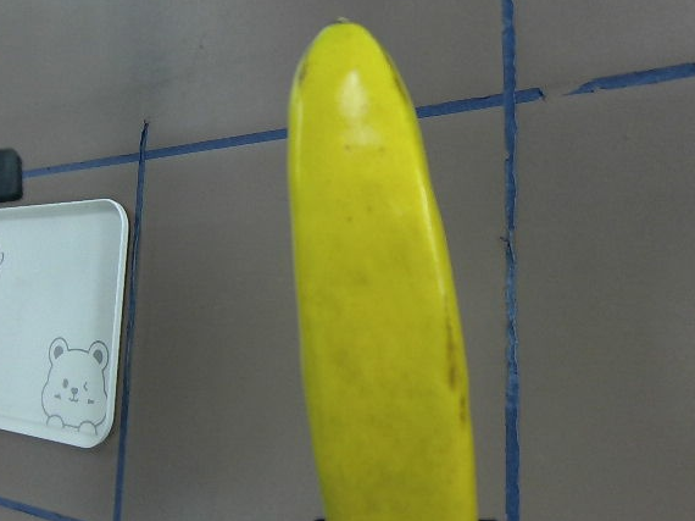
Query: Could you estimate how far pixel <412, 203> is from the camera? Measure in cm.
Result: 12.7cm
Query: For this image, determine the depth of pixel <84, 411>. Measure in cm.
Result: 62.5cm
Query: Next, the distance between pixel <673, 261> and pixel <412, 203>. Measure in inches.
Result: 12.5in
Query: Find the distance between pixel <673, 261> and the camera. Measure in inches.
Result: 14.7in
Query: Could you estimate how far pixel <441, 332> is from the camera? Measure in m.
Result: 0.125m
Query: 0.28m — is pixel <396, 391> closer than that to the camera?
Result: yes
